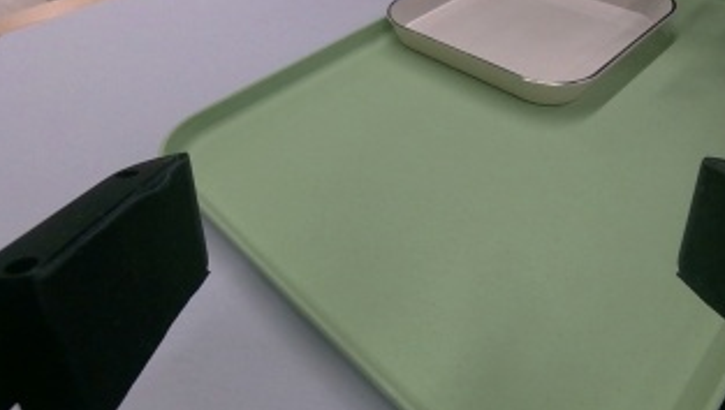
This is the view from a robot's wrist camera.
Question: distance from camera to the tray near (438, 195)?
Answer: 237 millimetres.

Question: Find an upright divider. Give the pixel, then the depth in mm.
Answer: I can't answer that: there isn't an upright divider in the photo.

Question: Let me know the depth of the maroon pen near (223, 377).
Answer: This image doesn't seem to have a maroon pen in it.

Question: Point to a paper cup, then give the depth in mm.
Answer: I'd need a view that shows the paper cup, and this one doesn't.

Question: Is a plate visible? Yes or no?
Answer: Yes.

